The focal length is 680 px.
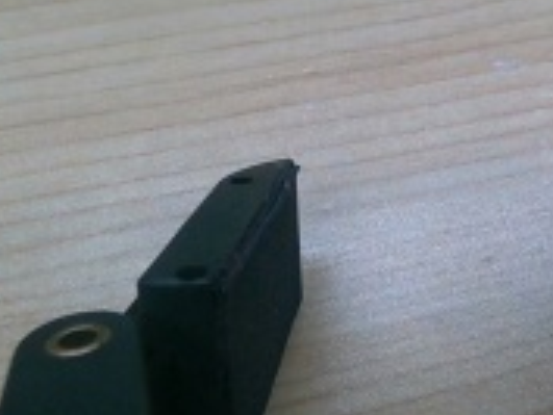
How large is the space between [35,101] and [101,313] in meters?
0.077

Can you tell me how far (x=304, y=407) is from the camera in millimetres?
101

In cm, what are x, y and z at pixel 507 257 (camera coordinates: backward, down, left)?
(-10.5, 0.8, -3.7)

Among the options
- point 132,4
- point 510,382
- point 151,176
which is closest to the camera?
point 510,382

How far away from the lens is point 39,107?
0.135m

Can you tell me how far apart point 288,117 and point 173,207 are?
0.026m

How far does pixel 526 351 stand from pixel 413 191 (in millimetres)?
32

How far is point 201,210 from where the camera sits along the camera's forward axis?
8.3cm

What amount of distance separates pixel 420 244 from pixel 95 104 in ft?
0.217

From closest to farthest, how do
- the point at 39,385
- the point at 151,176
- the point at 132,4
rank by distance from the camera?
the point at 39,385, the point at 151,176, the point at 132,4

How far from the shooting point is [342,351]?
0.339 ft

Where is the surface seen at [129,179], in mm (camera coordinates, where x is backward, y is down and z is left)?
(-124, -5, 24)

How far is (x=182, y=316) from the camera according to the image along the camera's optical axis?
69 millimetres

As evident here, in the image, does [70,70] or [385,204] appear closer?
[385,204]

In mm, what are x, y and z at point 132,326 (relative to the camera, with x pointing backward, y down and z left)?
(-69, 11, 13)

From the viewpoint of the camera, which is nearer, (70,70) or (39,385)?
(39,385)

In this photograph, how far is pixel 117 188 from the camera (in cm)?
12.4

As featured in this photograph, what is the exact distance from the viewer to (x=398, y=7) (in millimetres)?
133

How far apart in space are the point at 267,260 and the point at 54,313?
48mm

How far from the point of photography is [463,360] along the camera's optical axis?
9.9 cm

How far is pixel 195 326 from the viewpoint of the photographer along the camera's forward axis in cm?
6.9

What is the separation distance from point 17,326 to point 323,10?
7.8 cm

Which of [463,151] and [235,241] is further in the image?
[463,151]
